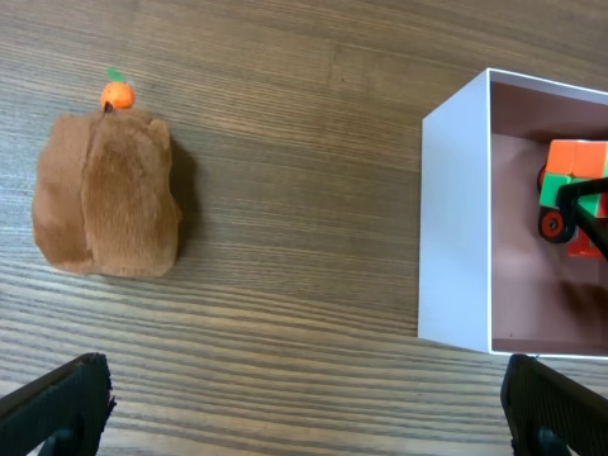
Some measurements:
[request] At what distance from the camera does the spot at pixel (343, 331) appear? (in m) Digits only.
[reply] 0.324
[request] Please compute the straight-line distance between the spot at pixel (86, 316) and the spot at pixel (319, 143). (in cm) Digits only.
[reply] 21.8
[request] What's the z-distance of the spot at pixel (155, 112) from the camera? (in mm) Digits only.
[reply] 318
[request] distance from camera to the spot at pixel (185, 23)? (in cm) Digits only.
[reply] 33.4
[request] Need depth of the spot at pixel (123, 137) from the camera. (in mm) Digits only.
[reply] 241
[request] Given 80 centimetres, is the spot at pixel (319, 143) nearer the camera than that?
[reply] yes
